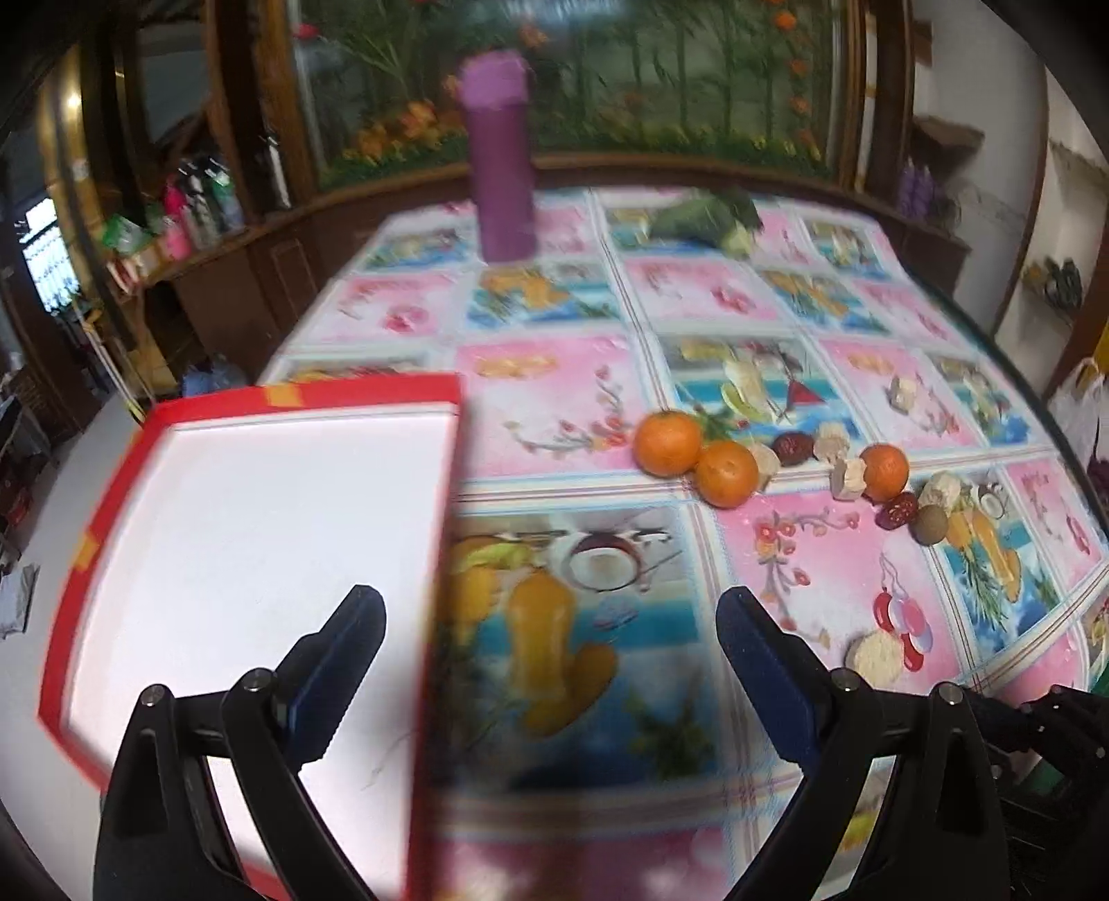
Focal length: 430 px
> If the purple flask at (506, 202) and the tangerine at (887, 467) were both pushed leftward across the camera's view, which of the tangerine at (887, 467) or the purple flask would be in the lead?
The purple flask
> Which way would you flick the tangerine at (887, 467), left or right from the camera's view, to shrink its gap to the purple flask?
Left
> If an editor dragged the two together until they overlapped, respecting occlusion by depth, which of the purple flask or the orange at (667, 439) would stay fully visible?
The orange
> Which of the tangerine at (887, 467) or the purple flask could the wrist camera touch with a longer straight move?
The purple flask
